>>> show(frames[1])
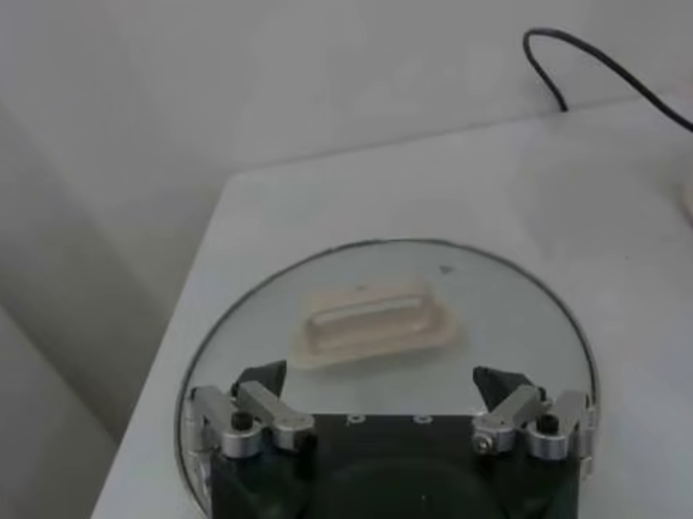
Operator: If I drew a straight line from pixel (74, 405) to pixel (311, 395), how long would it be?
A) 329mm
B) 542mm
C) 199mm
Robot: B) 542mm
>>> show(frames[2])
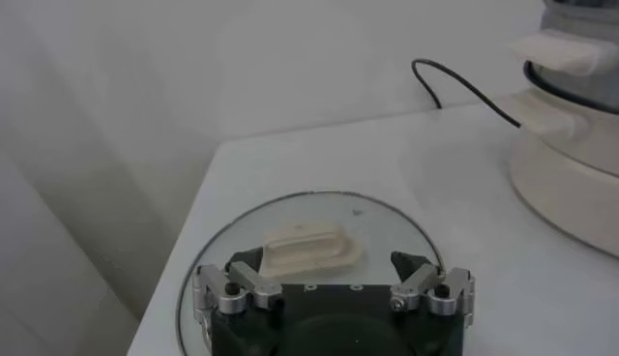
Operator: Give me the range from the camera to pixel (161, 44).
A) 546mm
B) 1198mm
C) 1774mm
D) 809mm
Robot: A) 546mm
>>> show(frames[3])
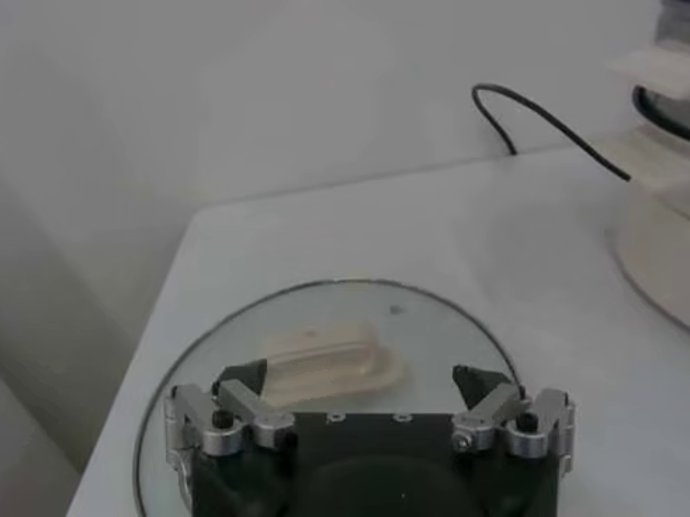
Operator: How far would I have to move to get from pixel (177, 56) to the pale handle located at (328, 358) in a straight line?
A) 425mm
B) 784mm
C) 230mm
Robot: A) 425mm
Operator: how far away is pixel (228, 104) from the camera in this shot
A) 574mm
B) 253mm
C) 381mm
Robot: A) 574mm
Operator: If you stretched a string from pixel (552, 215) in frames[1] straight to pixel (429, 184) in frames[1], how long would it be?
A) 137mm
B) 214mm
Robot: A) 137mm
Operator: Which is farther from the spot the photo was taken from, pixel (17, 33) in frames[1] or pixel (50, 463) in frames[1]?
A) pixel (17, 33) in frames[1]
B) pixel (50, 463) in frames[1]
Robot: B) pixel (50, 463) in frames[1]
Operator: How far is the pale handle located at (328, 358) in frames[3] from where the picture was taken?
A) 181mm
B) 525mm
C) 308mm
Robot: C) 308mm
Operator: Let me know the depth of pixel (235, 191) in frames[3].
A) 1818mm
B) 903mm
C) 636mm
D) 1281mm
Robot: C) 636mm
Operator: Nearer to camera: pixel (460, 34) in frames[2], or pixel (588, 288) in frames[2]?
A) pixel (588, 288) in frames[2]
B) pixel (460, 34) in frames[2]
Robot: A) pixel (588, 288) in frames[2]
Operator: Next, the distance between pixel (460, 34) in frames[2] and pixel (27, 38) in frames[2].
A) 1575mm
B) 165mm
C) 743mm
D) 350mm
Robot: C) 743mm
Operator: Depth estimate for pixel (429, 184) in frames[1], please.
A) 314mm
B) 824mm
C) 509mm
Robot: C) 509mm
